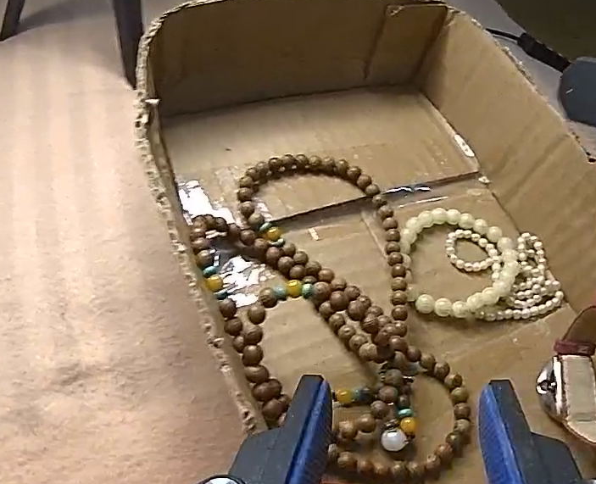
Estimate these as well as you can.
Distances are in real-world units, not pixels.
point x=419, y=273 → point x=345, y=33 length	13.2 cm
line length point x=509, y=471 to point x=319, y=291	13.4 cm
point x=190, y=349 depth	19.8 cm
